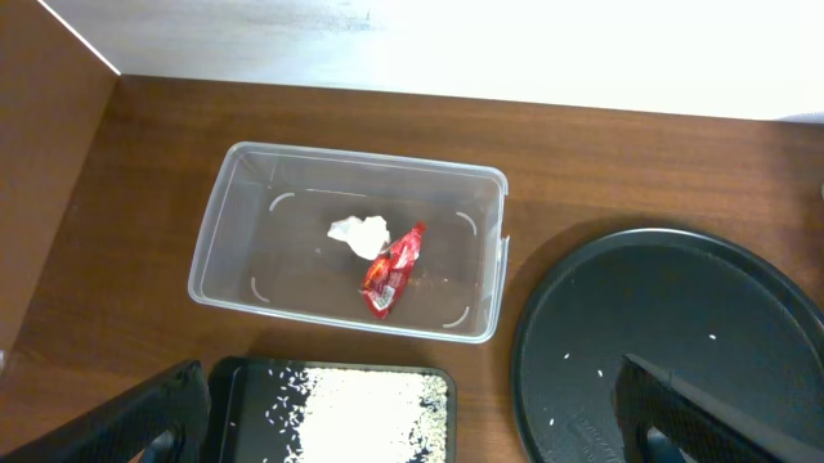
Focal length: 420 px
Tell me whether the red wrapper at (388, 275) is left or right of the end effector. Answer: left
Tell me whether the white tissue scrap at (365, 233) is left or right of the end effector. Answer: left
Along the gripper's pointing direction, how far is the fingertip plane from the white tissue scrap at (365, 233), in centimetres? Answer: approx. 37.6 cm
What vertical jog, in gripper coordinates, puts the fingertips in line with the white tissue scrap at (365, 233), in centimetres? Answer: 14.9 cm down
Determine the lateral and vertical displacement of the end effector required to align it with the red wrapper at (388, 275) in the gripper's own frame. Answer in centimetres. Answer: 3.0 cm left; 19.0 cm down
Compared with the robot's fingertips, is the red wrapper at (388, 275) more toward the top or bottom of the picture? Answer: top
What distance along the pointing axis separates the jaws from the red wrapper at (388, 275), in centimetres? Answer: approx. 34.7 cm
